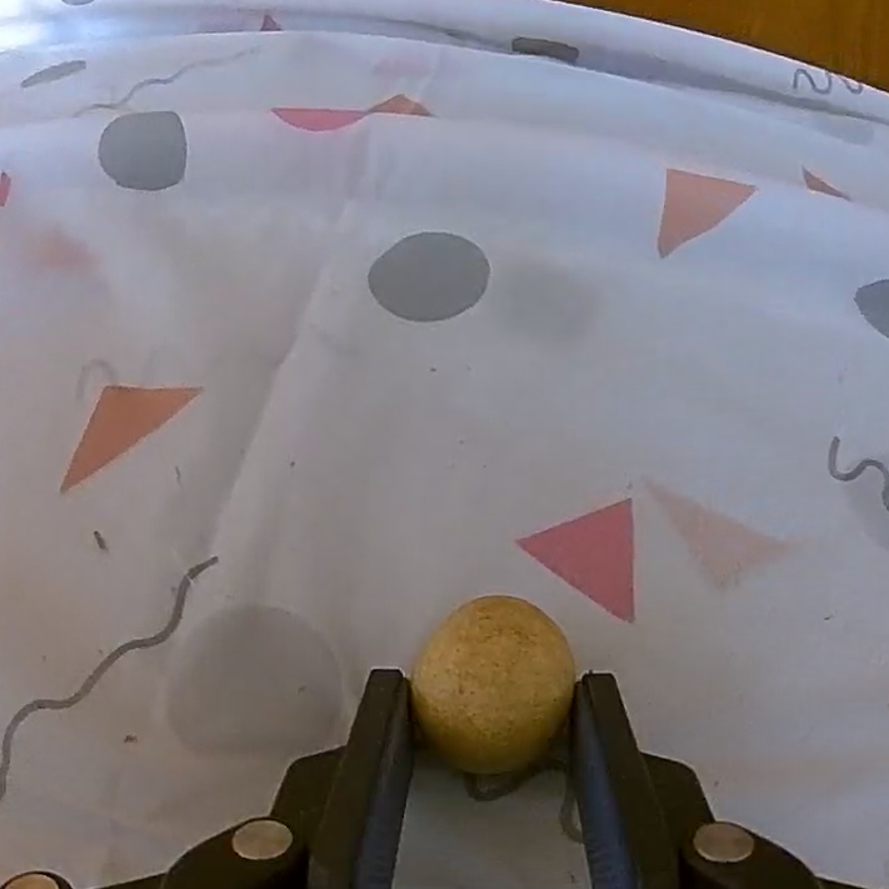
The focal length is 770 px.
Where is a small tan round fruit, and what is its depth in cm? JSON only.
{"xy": [492, 682], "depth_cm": 11.0}
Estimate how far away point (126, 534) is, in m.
0.136
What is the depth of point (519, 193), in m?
0.199
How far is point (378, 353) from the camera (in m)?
0.174
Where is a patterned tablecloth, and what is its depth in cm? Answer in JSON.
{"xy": [758, 394], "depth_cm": 18.0}
